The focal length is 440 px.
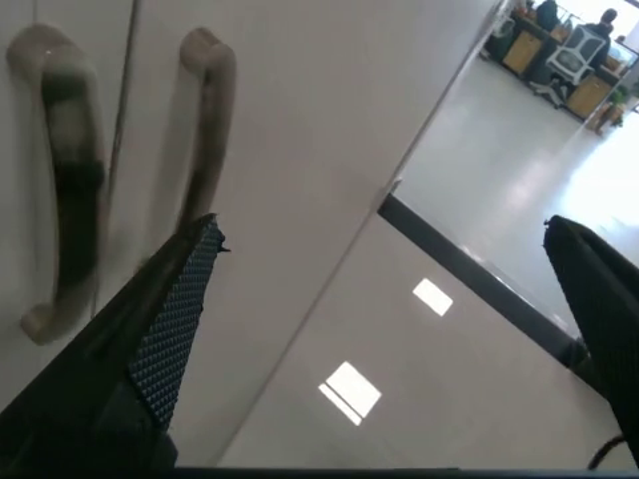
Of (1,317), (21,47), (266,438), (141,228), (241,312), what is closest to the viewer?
(21,47)

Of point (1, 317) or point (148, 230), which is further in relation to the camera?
point (148, 230)

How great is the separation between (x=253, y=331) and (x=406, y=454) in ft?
2.641

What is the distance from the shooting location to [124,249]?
0.213 metres

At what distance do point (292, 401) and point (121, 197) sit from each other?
0.952 metres

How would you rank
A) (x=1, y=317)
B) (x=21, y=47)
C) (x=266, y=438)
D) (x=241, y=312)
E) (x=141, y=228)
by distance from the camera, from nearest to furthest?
1. (x=21, y=47)
2. (x=1, y=317)
3. (x=141, y=228)
4. (x=241, y=312)
5. (x=266, y=438)

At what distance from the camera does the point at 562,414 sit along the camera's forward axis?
53.38 inches

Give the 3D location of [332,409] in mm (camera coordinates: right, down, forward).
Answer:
(32, 424, 1076)

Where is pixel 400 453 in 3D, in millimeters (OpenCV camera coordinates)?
(199, 530, 1052)

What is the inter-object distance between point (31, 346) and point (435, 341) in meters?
1.323

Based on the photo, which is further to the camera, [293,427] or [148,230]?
[293,427]

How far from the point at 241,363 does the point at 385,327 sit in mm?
942

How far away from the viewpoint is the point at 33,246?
0.170m

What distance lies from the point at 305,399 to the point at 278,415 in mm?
85

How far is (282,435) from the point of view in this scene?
0.974 m

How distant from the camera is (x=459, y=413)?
3.984 ft

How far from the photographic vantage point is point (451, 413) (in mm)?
1205

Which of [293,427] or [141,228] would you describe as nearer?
[141,228]

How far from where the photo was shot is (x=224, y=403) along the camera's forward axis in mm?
507

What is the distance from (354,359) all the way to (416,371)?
0.651 feet

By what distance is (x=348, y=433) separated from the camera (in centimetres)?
103.8

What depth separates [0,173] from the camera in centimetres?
14.6

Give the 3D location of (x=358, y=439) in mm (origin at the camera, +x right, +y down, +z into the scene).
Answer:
(95, 485, 1036)
